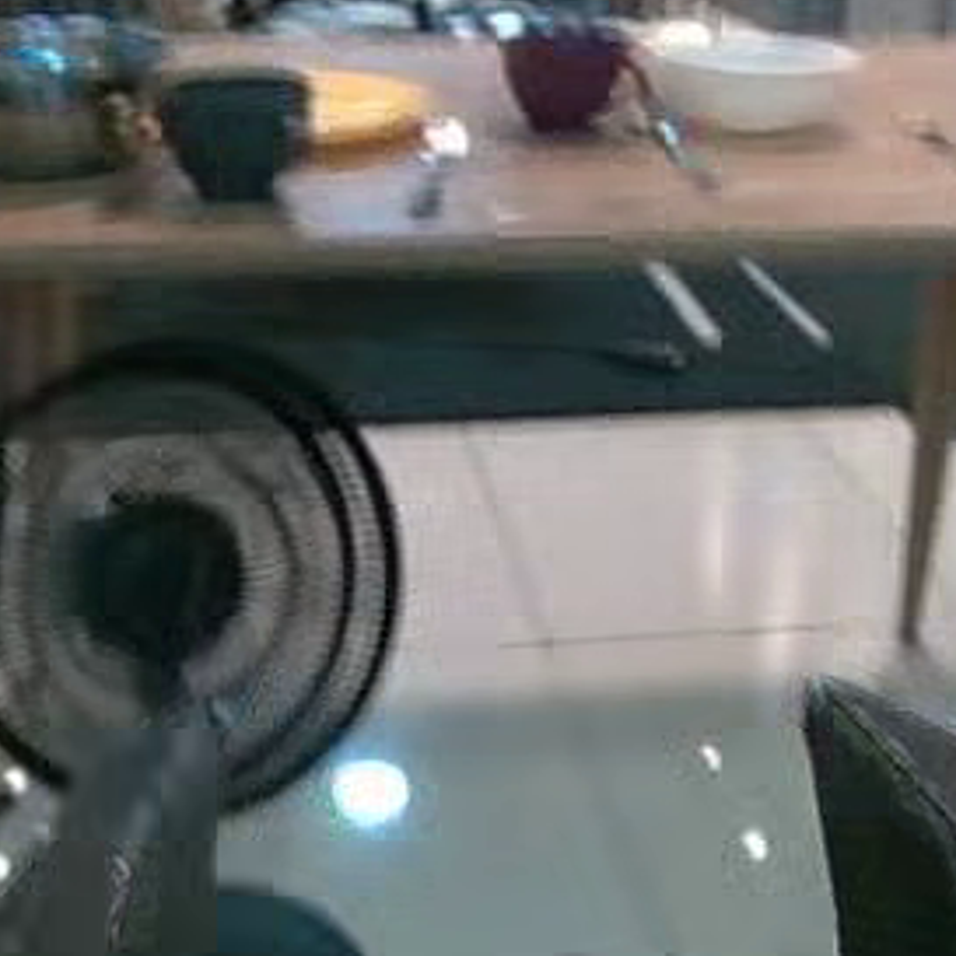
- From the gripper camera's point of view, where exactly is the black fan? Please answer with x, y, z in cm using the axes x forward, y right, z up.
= (92.9, -14.0, -0.1)
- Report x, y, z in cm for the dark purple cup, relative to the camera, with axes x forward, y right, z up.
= (92.3, 10.6, 30.8)
